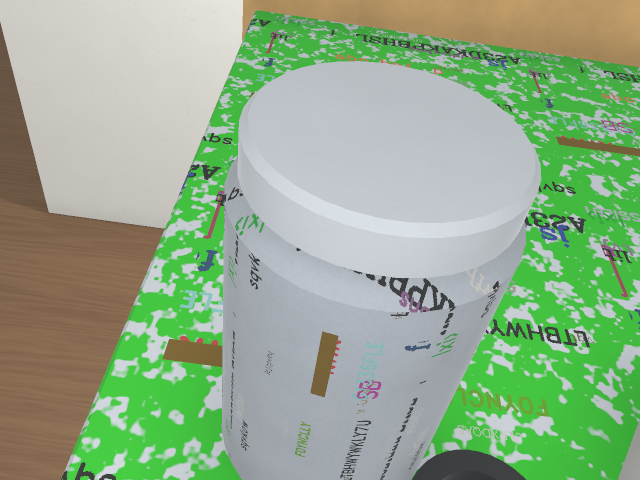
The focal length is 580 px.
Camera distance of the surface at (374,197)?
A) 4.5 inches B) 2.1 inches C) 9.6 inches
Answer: A) 4.5 inches
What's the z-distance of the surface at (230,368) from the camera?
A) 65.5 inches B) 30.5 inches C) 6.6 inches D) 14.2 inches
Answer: C) 6.6 inches
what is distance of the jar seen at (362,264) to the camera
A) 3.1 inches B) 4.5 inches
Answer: B) 4.5 inches
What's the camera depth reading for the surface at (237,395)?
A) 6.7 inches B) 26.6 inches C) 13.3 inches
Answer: A) 6.7 inches
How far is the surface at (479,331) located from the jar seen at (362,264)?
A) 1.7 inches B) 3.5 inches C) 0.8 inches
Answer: A) 1.7 inches
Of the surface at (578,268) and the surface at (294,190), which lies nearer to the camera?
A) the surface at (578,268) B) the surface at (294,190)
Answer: B) the surface at (294,190)
